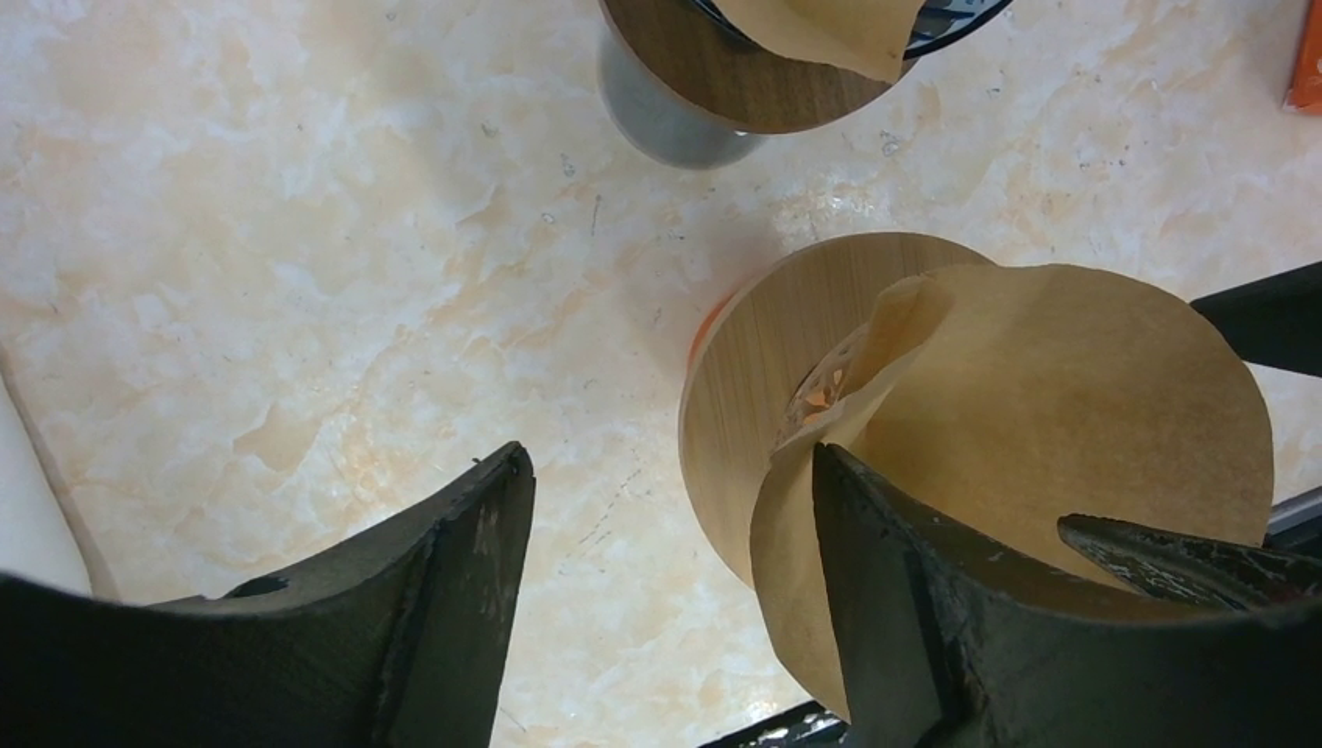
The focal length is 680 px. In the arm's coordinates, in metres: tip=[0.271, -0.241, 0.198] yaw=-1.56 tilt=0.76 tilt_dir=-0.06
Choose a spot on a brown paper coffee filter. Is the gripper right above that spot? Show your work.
Brown paper coffee filter: pixel (1048, 396)
Where the gripper would land: (646, 372)
Error right in the image ≈ 0.090 m
Error up in the image ≈ 0.014 m (measured parallel to the ground, though from here the point appears below the landing spot)
Image right, in the arm's axes = (cos(yaw), sin(yaw)) = (cos(-1.56), sin(-1.56)) = (0.011, -1.000)
Image up, in the arm's axes = (-sin(yaw), cos(yaw)) = (1.000, 0.011)
Move = error right * image right + error up * image up = 0.090 * (0.011, -1.000) + 0.014 * (1.000, 0.011) = (0.015, -0.090) m
Goal = tip + move = (0.271, -0.241) + (0.015, -0.090) = (0.286, -0.331) m
Length of the move = sqrt(0.015^2 + (-0.090)^2) = 0.091 m
Lined up (within 0.02 m)? 0.091 >= 0.02, so no
